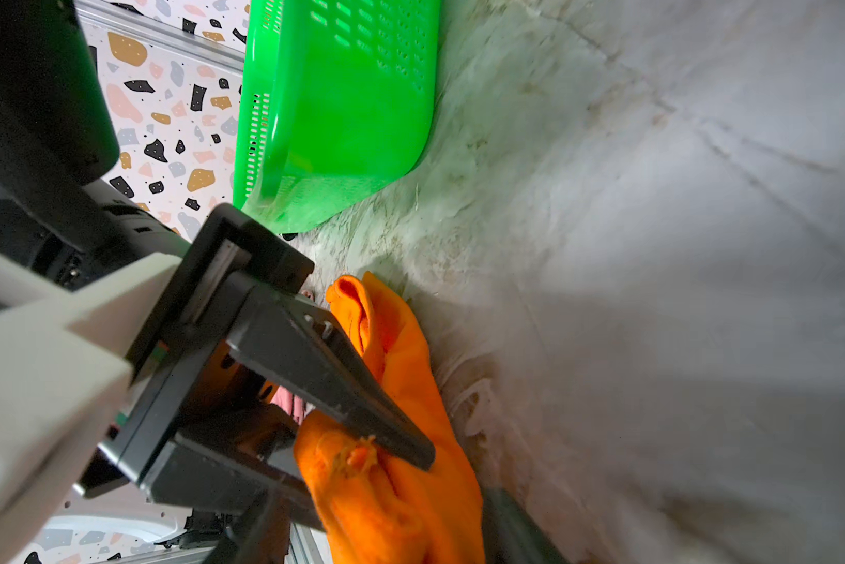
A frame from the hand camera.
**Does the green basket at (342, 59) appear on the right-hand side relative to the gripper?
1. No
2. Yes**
1. No

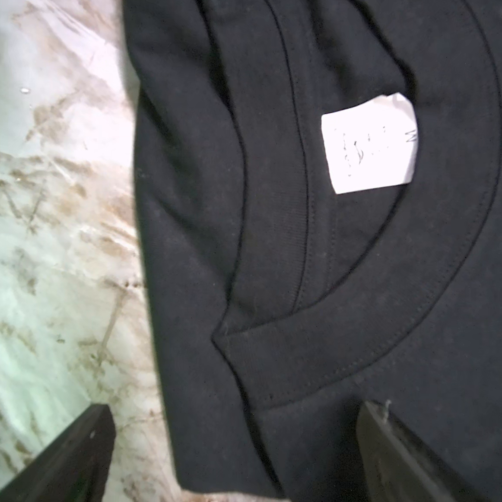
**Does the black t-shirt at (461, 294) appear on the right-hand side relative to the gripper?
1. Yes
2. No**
1. Yes

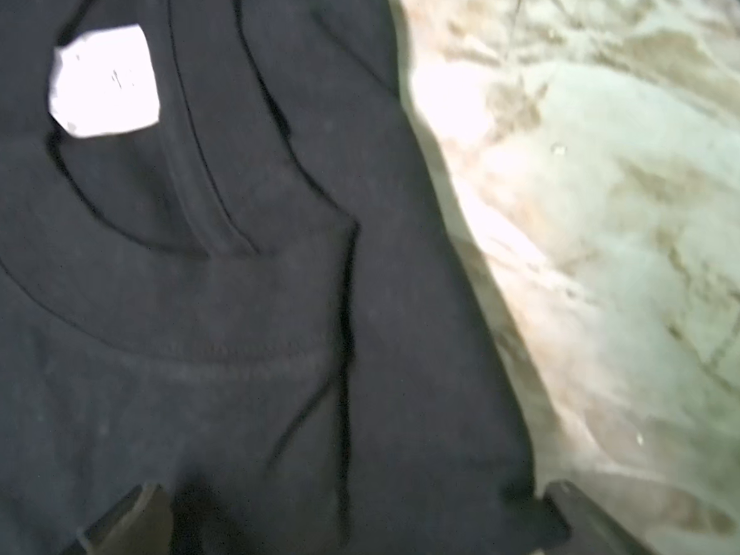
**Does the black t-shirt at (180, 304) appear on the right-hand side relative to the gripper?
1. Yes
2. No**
2. No

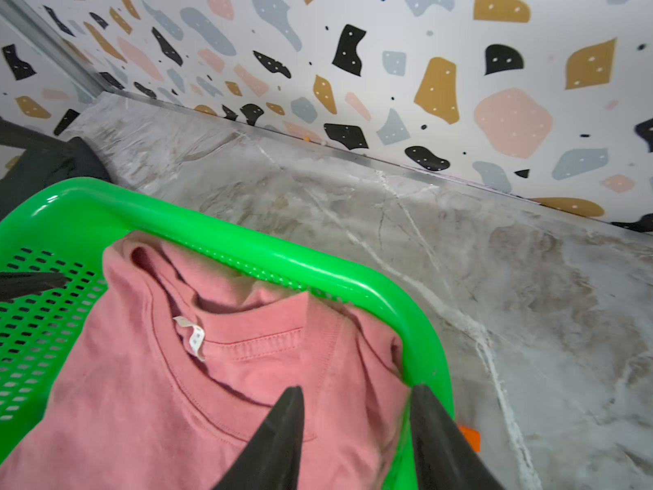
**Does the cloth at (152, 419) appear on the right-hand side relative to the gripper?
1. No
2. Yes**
1. No

